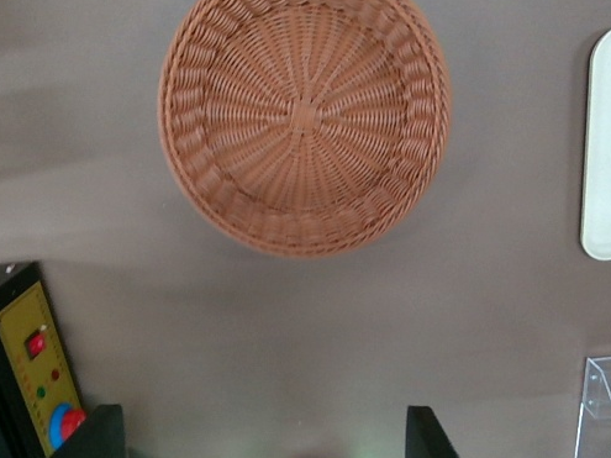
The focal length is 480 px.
Operator: Nearer to camera: the spot at pixel 444,275, or the spot at pixel 273,9?
Robot: spot at pixel 273,9
Operator: From where this photo was taken, how far away is the spot at pixel 187,249 (centimetres)?
Robot: 59.0
Operator: Camera distance of the spot at pixel 174,196 (centimetres)?
Robot: 56.9
Operator: How far would I have to move to get from the spot at pixel 496,233 to the spot at pixel 59,0 in a straight line (centimetres)?
Robot: 55.0
Operator: Camera-wise, the spot at pixel 496,233 or the spot at pixel 59,0, which is closer?
Robot: spot at pixel 59,0
Operator: Work out how far the spot at pixel 120,136 is from the camera's viewpoint. Answer in centimetres.
Robot: 54.8
Operator: Roughly how far is the spot at pixel 120,136 from the spot at pixel 174,196 in the actual scene (centimetres)?
Robot: 8.9
